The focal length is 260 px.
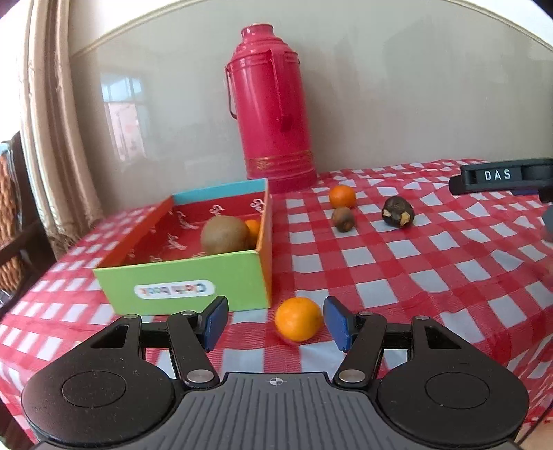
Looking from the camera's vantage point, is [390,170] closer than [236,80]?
No

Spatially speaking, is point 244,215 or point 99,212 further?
point 99,212

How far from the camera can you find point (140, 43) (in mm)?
462

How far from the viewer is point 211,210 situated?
414 millimetres

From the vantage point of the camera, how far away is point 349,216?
1.014ft

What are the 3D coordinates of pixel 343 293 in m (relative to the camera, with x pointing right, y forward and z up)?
(0.058, 0.216, -0.047)

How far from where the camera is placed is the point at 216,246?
267mm

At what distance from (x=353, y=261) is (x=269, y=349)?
0.131m

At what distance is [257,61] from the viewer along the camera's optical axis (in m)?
0.381

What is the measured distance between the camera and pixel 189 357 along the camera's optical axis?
0.069m

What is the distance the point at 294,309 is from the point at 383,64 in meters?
0.642

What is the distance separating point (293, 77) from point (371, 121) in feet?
0.839

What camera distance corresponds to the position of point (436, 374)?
0.176 feet

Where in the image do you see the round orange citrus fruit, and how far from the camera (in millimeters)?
[297,318], 164 millimeters

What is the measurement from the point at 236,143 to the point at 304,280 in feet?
1.517

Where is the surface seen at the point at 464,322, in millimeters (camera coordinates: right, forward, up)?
(143, 151, -63)

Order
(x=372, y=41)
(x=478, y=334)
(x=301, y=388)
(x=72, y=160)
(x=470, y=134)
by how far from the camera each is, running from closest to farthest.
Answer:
(x=301, y=388)
(x=478, y=334)
(x=372, y=41)
(x=72, y=160)
(x=470, y=134)

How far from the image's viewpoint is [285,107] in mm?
409
